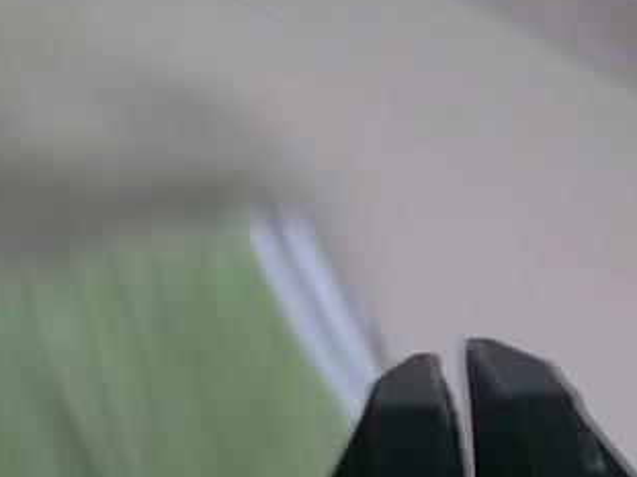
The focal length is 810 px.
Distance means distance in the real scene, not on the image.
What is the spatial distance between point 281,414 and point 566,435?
0.17 metres

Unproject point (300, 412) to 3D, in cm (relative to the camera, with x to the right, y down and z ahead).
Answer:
(-0.5, 5.1, 23.5)

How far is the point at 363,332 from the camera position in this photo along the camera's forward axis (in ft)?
0.90

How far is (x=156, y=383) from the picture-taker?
9.52 inches

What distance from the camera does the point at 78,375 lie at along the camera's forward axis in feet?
0.80

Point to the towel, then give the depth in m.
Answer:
[115,455], 0.217 m

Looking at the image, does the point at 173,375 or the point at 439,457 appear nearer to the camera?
the point at 439,457

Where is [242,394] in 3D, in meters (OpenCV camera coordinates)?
(-0.022, 0.047, 0.239)

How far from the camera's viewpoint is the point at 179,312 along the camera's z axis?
0.879ft

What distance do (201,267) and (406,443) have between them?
0.23m

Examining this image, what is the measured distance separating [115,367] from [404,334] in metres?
0.10

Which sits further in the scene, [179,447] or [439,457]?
[179,447]

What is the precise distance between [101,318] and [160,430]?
0.06 m

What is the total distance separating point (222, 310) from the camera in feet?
0.89

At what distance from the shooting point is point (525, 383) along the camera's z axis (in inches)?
3.06

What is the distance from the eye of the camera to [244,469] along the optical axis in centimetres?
21.5

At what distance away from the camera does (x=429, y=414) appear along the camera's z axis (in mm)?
73
